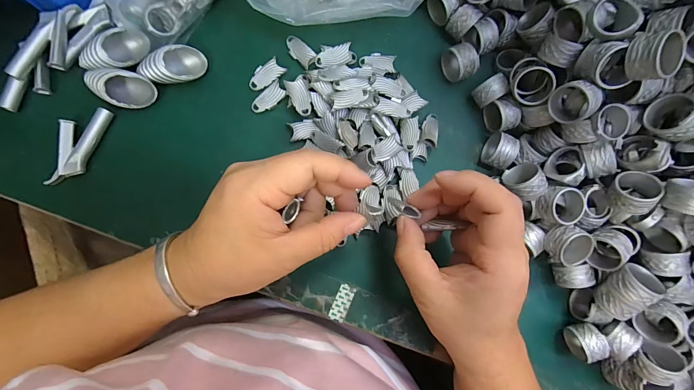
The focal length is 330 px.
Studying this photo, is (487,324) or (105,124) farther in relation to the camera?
(105,124)

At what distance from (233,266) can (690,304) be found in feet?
1.018

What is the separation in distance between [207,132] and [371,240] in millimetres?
158

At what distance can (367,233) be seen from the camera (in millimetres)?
260

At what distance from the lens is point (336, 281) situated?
0.255 metres

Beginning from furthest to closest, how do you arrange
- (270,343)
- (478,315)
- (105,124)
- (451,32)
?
(451,32) → (105,124) → (270,343) → (478,315)

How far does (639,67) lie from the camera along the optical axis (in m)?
0.200

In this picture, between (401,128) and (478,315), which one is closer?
(478,315)

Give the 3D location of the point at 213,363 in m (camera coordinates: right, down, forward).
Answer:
(-0.074, 0.093, 0.181)

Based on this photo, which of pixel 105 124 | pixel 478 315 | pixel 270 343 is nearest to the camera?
pixel 478 315

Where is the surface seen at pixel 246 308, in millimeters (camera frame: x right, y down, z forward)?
(-88, 98, 284)

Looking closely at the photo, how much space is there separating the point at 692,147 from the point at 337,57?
262 mm

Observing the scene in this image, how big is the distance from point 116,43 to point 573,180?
1.165ft

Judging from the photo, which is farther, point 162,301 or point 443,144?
point 443,144

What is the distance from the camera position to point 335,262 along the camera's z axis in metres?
0.257

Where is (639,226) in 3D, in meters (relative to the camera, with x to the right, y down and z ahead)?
(0.211, 0.023, 0.238)

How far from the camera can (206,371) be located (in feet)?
0.570

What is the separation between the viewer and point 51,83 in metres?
0.240

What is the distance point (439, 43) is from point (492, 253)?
197 mm

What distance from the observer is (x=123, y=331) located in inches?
7.23

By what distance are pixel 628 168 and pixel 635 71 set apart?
7.0cm

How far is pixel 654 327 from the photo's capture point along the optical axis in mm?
246

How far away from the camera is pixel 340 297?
0.254 metres
